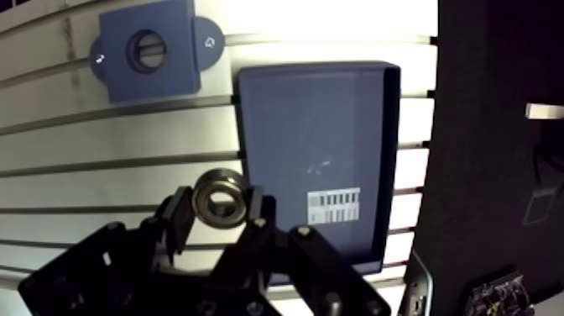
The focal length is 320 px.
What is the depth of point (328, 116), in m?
0.266
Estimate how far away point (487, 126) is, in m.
1.314
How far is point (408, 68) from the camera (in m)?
0.258
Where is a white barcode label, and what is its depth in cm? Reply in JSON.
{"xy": [333, 205], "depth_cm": 30.2}
